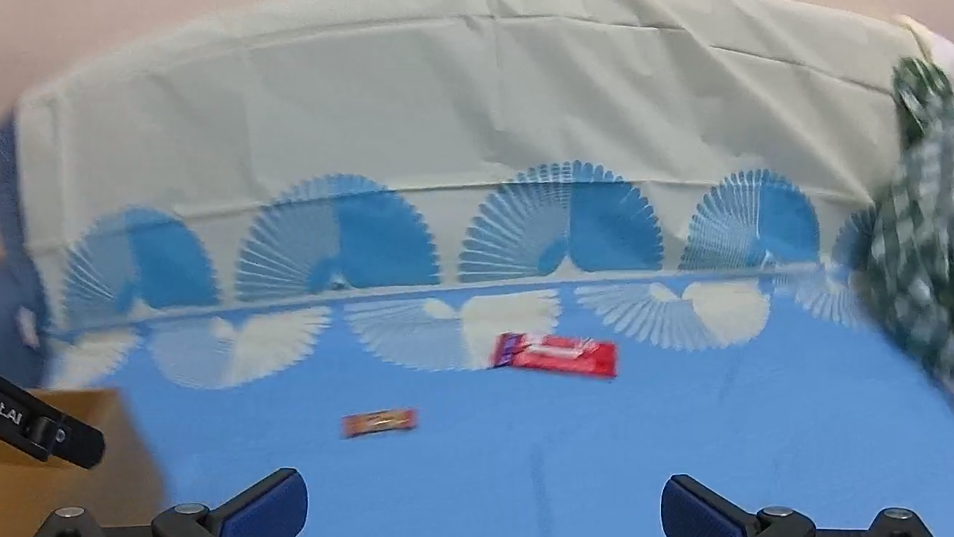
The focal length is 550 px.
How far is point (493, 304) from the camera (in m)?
0.70
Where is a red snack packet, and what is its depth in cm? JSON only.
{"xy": [561, 354], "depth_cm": 61.8}
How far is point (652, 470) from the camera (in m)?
0.47
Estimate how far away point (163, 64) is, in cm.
56.6
